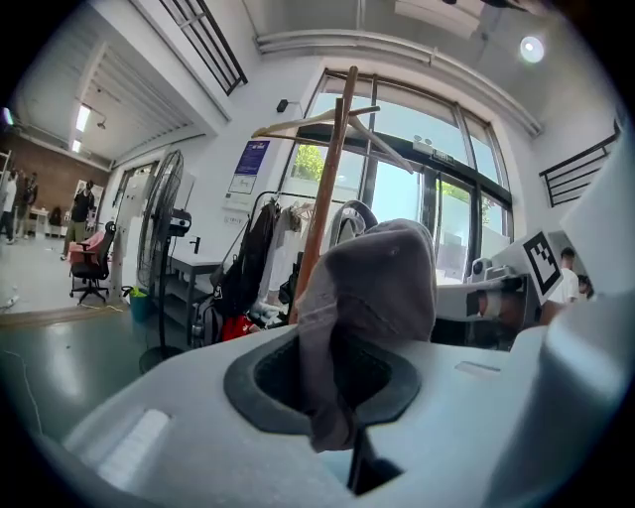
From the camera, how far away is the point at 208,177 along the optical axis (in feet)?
4.637

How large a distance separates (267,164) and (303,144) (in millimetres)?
690

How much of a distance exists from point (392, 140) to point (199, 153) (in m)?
2.499

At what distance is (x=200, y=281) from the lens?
4.122 feet

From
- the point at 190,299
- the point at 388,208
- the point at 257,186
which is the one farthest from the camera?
the point at 388,208

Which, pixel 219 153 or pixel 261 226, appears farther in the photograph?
pixel 219 153

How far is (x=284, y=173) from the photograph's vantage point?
5.201 ft

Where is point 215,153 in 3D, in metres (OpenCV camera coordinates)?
(-1.235, -1.228, 1.426)

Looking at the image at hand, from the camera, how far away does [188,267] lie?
95.7 centimetres

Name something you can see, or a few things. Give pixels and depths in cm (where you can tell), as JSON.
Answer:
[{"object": "cap", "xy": [378, 289]}, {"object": "pole", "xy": [323, 198], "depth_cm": 28.3}]

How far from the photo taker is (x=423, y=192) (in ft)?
4.884

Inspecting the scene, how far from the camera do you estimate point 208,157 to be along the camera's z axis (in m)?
1.436

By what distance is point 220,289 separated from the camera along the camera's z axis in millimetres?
1058

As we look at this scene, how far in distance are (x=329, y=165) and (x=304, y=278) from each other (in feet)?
0.776

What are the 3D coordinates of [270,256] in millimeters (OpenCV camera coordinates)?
(-327, 23, 1032)

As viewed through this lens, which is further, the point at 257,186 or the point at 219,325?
the point at 257,186

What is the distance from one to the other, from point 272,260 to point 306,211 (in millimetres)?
465

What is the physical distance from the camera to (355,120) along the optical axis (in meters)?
0.313
